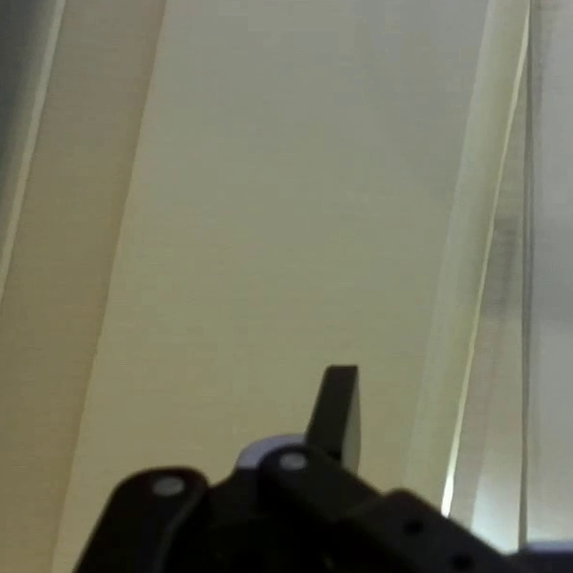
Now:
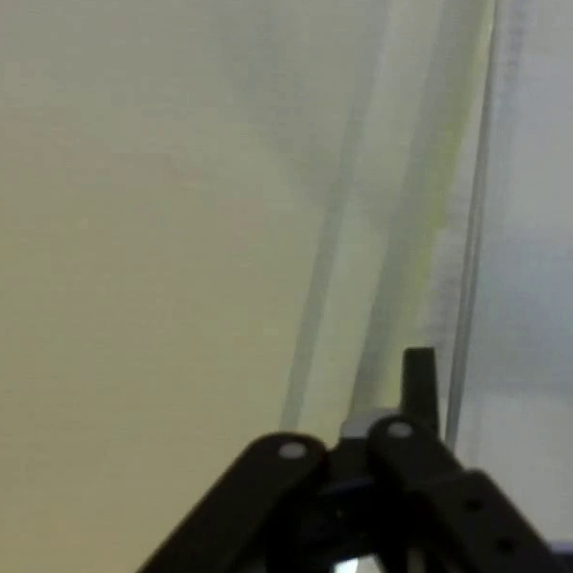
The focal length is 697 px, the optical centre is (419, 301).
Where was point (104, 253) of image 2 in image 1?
[288, 279]
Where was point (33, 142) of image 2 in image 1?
[234, 209]
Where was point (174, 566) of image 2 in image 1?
on the gripper
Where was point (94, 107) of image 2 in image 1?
[280, 183]
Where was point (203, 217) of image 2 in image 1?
[361, 249]
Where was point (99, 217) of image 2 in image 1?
[284, 255]
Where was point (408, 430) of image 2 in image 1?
on the gripper
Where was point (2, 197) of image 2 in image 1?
[210, 247]
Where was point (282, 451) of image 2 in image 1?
on the gripper
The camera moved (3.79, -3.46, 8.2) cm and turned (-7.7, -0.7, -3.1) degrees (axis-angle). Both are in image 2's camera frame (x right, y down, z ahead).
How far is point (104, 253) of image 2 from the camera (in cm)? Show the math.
Match in image 1: (288, 279)
Lens distortion: small
Corrected for the turn = (288, 279) rotated by (7.7, 0.7, 3.1) degrees = (299, 178)
Disparity in x = 299 - 104 = 195 px
Pixels from centre = 299 - 419 = -120 px
Depth = (focal length * move right - pixels from centre * move ahead) / disparity = (697 * 3.79 - (-120) * 8.2) / 195 = (2641.63 - (-984)) / 195 = 3625.63 / 195 = 18.6 cm
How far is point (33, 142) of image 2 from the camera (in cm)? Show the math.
Match in image 1: (234, 209)
Lens distortion: small
Corrected for the turn = (234, 209) rotated by (7.7, 0.7, 3.1) degrees = (246, 102)
Disparity in x = 246 - 33 = 213 px
Pixels from centre = 246 - 419 = -173 px
Depth = (focal length * move right - pixels from centre * move ahead) / disparity = (697 * 3.79 - (-173) * 8.2) / 213 = (2641.63 - (-1418.6)) / 213 = 4060.23 / 213 = 19.1 cm
